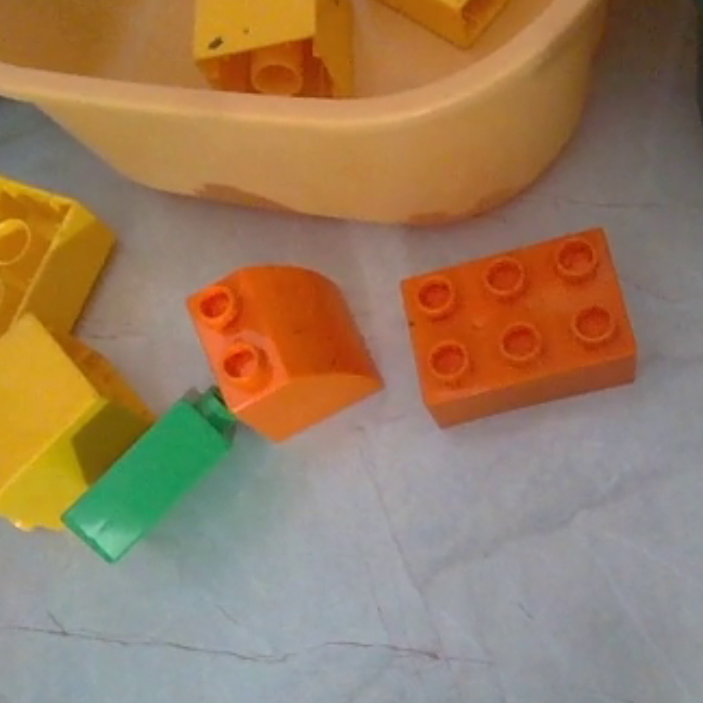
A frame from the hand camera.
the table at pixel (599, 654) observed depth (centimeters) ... 18.8
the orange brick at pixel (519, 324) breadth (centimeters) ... 4.8
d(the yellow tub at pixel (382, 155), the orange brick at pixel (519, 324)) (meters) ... 0.045
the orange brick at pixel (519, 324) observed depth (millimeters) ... 185
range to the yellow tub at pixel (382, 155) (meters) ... 0.173
